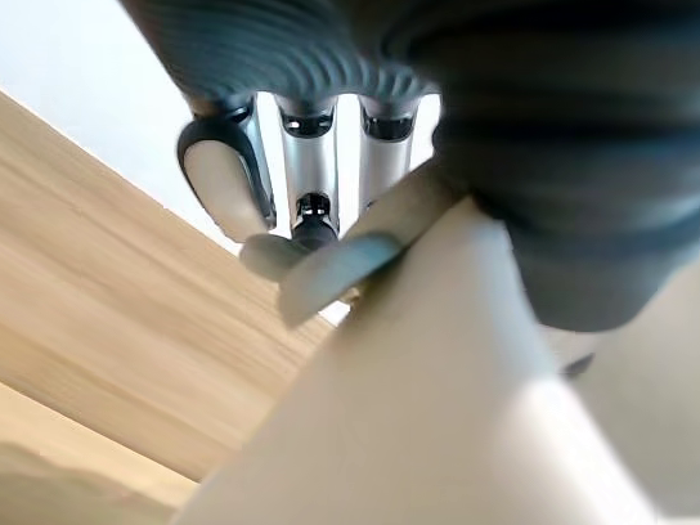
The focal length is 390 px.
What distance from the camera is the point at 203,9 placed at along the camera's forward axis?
0.07 metres

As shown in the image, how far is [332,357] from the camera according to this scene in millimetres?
78

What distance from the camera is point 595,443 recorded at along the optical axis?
0.06 m

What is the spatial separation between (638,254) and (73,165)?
0.16 m

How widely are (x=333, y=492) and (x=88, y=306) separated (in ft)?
0.34

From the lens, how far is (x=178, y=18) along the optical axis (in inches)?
2.81

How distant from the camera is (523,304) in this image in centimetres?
6.2

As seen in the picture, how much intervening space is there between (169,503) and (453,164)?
117 millimetres

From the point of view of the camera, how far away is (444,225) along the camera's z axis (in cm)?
7.1

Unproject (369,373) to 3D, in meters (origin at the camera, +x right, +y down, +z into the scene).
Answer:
(0.003, 0.019, 0.067)

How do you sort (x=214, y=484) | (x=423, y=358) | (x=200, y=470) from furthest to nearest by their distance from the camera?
1. (x=200, y=470)
2. (x=214, y=484)
3. (x=423, y=358)

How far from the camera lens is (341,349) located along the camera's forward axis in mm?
76

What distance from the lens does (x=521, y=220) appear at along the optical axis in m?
0.06

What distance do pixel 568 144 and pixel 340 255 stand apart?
0.133 ft

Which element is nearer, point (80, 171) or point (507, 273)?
point (507, 273)

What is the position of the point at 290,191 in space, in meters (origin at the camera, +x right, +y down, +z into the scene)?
(-0.020, -0.023, 0.128)

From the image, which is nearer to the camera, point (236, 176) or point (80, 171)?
point (236, 176)

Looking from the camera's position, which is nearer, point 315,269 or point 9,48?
point 315,269

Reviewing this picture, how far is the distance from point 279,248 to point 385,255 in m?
0.03

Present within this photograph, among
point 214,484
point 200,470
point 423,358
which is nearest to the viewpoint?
point 423,358

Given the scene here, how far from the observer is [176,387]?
12.8 centimetres

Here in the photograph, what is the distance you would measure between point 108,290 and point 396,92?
112 mm

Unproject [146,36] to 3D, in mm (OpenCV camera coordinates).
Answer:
(-40, -44, 77)
